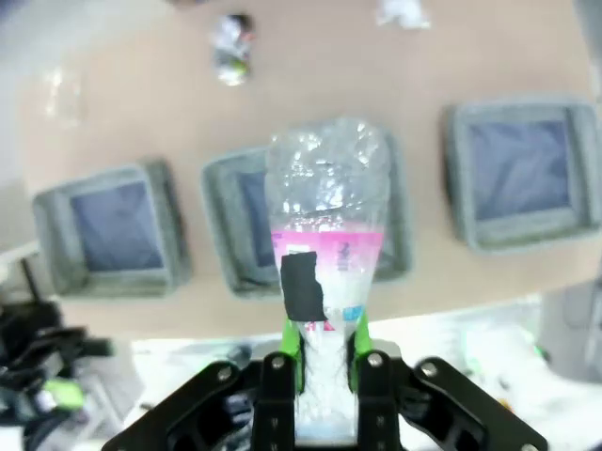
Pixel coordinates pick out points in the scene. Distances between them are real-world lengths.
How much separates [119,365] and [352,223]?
2139 mm

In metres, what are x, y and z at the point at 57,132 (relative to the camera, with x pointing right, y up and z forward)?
(-0.490, 0.206, 0.559)

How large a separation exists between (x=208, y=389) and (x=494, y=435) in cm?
8.3

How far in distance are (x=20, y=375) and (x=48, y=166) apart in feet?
1.70

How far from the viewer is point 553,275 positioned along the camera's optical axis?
538 mm

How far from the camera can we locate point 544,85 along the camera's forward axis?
0.46 meters

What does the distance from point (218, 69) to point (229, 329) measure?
17.79 inches

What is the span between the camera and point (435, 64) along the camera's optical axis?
0.47 m

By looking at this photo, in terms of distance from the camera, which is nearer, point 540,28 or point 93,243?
point 540,28

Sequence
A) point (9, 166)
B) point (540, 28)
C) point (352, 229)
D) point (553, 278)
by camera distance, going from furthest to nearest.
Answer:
1. point (9, 166)
2. point (553, 278)
3. point (540, 28)
4. point (352, 229)

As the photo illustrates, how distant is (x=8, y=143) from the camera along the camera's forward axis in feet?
5.14

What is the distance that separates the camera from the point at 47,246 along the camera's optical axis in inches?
21.31

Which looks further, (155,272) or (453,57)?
(155,272)

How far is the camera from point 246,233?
0.56 m

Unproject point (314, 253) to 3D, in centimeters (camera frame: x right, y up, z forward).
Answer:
(0.5, -0.6, 11.0)

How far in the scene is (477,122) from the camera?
0.48 m

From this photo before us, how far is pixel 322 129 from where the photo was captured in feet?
0.37
